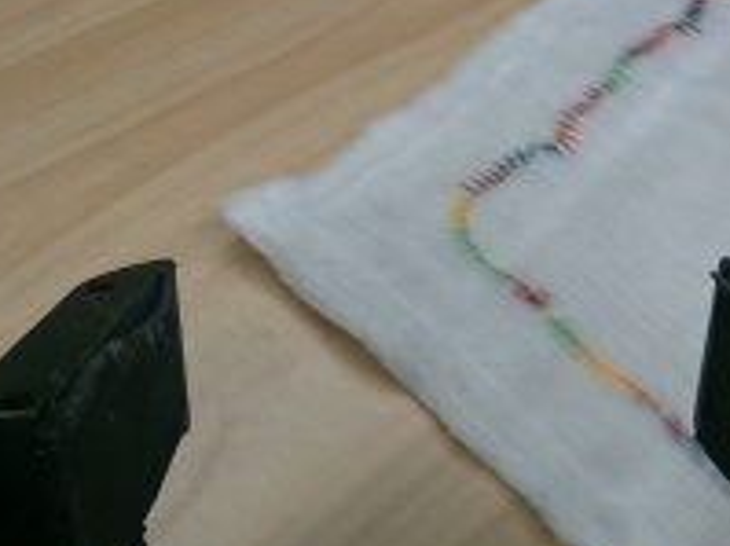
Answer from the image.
Operator: Of pixel 64,371 and pixel 438,500, which is a longer way from the camera?
[A] pixel 64,371
[B] pixel 438,500
Robot: B
Operator: Of pixel 276,5 and pixel 1,196, which is a longer way from the camera?
[A] pixel 276,5
[B] pixel 1,196
Robot: A
Operator: Of pixel 5,60 and pixel 695,324, which is a longer way from the camera?
[A] pixel 695,324
[B] pixel 5,60
Robot: B
Operator: Could you estimate how far pixel 181,210 is from the camera?
[A] 33.6 cm
[B] 16.3 cm
[C] 69.5 cm
Robot: B
